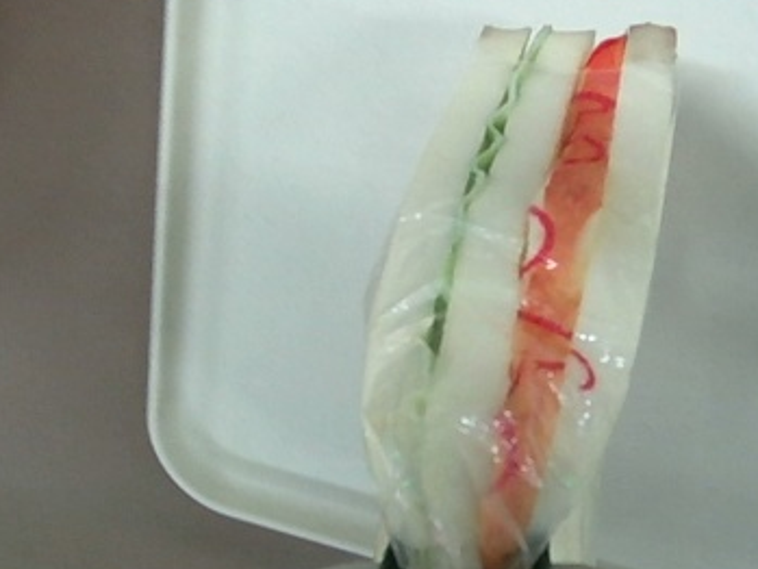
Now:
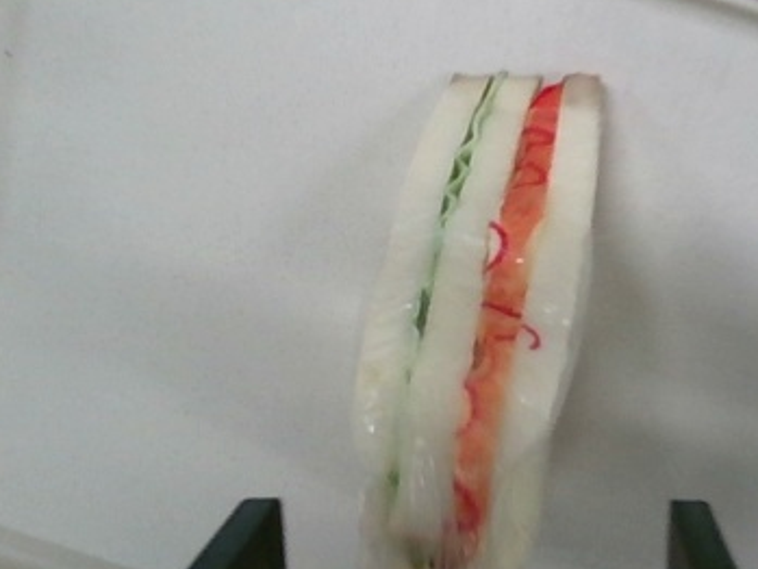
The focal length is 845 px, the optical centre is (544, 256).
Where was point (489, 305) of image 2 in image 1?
moved
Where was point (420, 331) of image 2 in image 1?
moved
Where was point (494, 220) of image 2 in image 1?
moved
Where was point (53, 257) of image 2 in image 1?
[292, 200]
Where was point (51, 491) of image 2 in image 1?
[302, 429]
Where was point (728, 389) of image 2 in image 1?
out of view
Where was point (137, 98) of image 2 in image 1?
[371, 31]
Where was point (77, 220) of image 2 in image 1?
[314, 162]
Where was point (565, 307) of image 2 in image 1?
moved
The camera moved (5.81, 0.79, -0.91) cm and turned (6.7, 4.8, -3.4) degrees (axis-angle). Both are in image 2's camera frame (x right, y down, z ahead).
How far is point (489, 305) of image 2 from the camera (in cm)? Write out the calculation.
Match in image 1: it moved, so can't triangulate
Estimated depth: about 19.7 cm
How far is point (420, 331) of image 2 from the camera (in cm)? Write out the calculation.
Match in image 1: it moved, so can't triangulate
Estimated depth: about 19.8 cm
